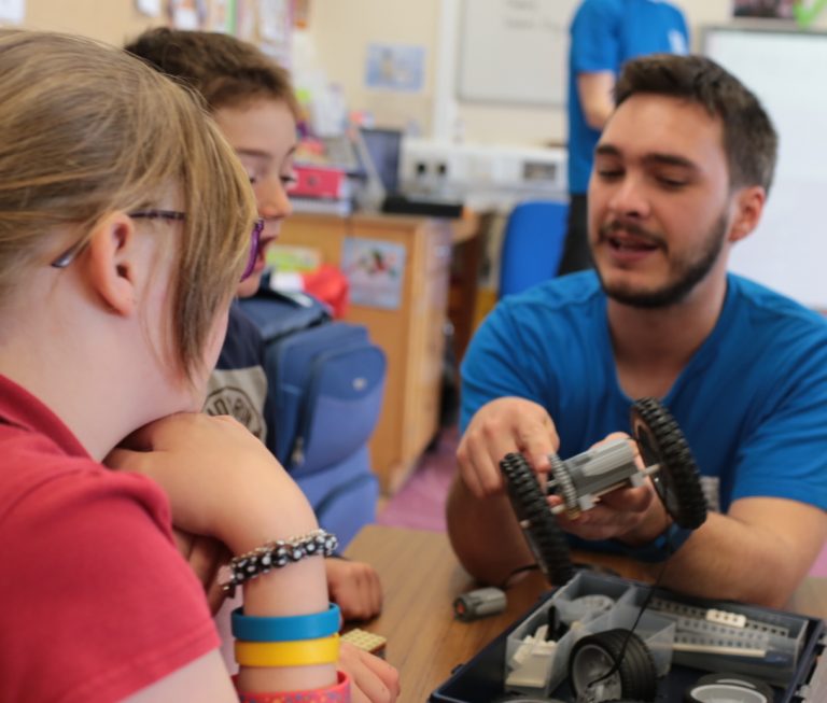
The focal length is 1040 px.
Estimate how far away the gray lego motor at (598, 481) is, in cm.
73.9
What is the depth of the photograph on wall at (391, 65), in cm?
443.8
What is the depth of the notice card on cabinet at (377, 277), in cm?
306.8
